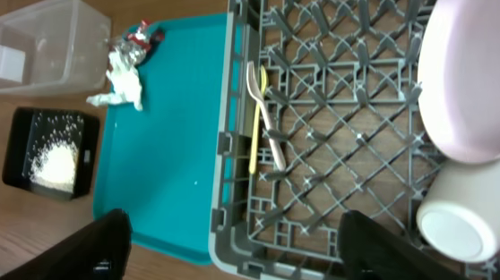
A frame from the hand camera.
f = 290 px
<question>how much to nudge the hand left or right for the yellow spoon
Answer in centimetres. Number only. Count left as positive.</question>
<answer>-4.2</answer>
<question>What is the lateral distance, with direction, from the gripper tips to the small white cup in centimetres? Number only. Count left as positive.</question>
<answer>-19.0</answer>
<question>From this vantage point, how far off is the small white cup in centimetres? Number only.</question>
<answer>23.1</answer>
